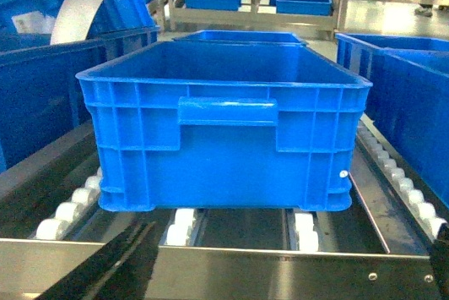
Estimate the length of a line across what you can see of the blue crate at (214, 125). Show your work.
True span ≈ 29.0 cm
Opposite edges: (94, 126), (356, 125)
Span in the image = √((356 − 94)² + (126 − 125)²) = 262 px
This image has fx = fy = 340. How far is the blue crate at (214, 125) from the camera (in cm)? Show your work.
Distance = focal length × true span / span in the image = 340 × 29.0 / 262 = 37.6 cm
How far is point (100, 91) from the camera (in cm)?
34.9
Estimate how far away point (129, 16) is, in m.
0.934
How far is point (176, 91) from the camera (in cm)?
35.0
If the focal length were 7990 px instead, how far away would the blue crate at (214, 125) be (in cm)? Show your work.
Distance = focal length × true span / span in the image = 7990 × 29.0 / 262 = 884.4 cm
